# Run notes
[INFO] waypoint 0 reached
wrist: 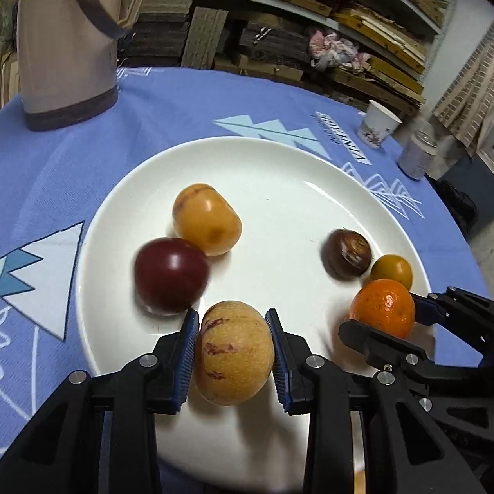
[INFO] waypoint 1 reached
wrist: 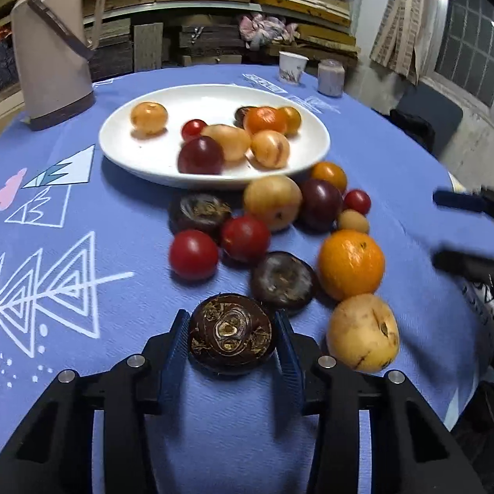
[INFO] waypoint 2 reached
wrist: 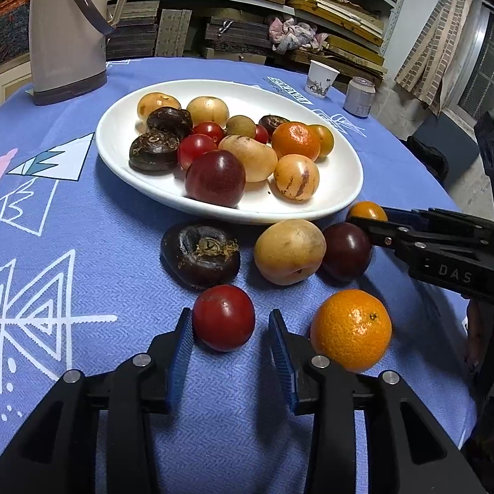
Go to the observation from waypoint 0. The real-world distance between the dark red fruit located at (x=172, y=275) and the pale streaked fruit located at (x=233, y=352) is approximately 4.7 cm.
